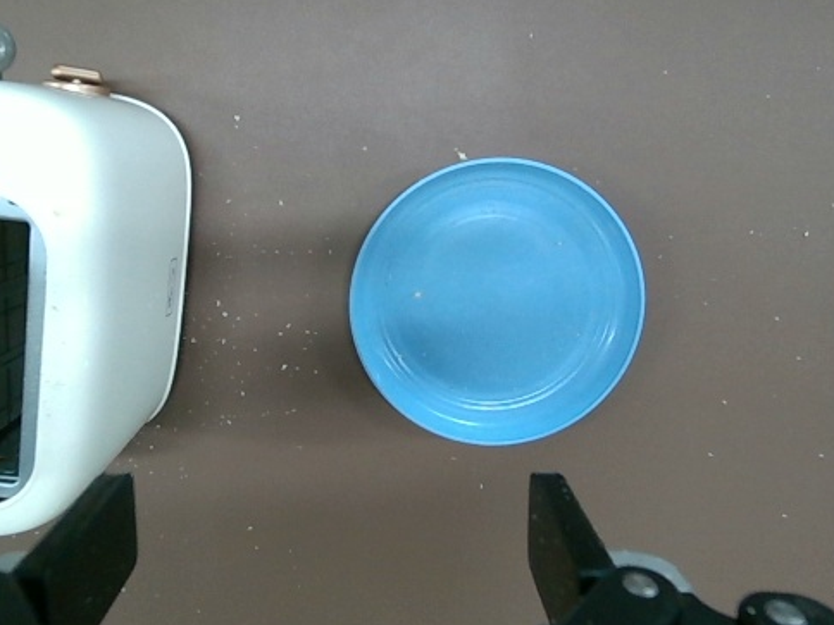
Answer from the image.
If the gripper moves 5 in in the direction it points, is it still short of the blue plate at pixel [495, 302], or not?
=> Yes
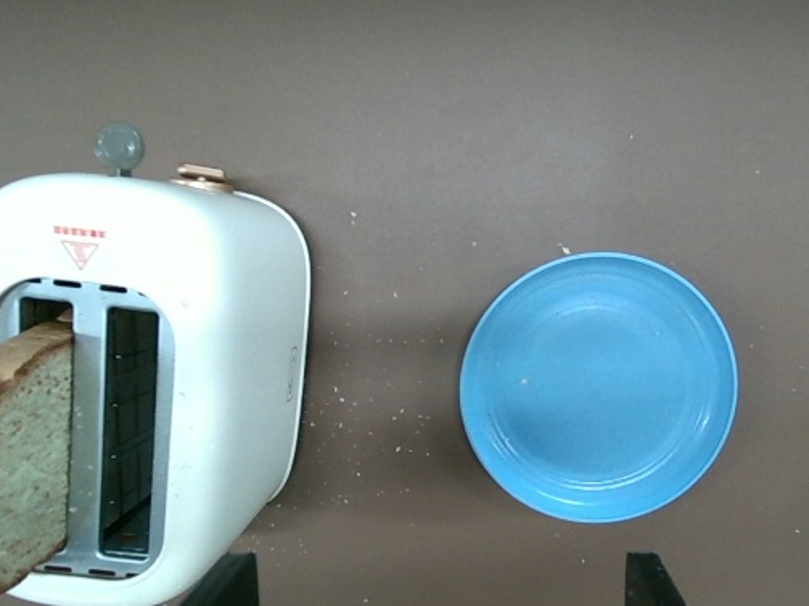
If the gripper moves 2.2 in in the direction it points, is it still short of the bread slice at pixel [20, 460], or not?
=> Yes
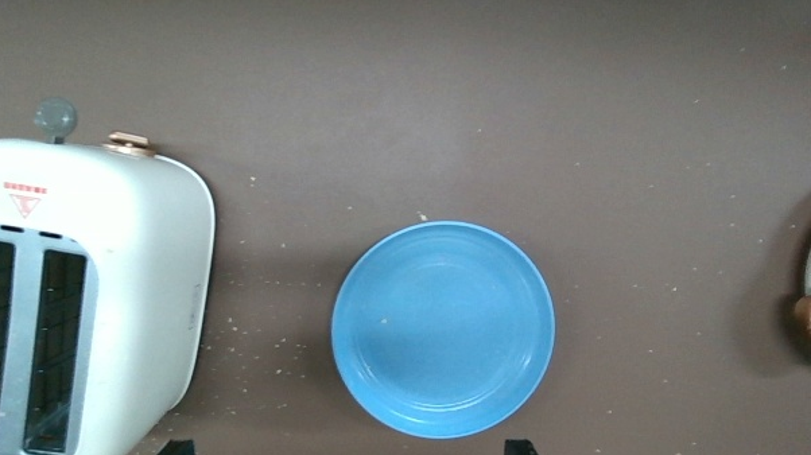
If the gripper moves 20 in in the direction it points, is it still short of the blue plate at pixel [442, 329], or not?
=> No
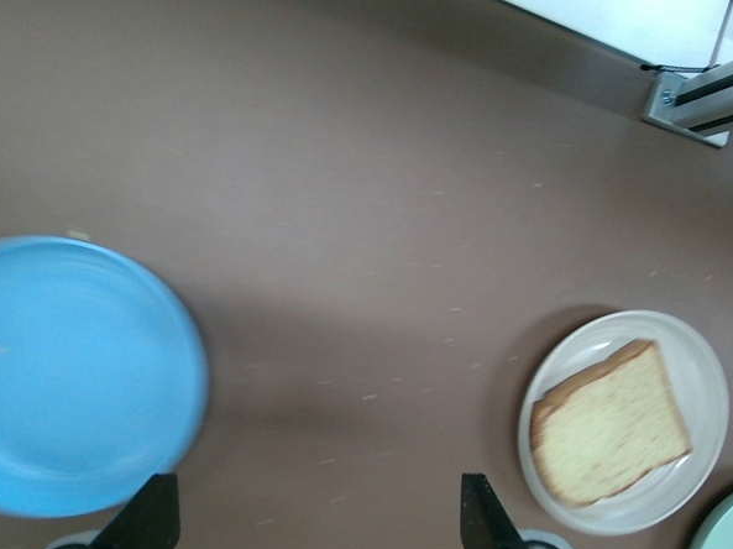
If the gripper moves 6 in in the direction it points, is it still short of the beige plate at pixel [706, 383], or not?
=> Yes
